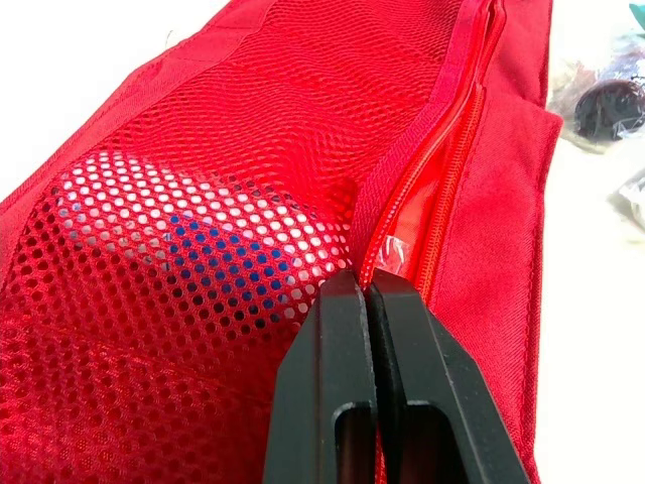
Comparing the surface at 211,39 and the surface at 236,282, the smaller distance from the camera belongs to the surface at 236,282.
The camera is separated from the surface at 478,224 by 129 mm.
Comparing the surface at 157,53 with the surface at 91,171, the object at greater depth is the surface at 157,53.
The surface at 211,376 is at a depth of 90 mm.
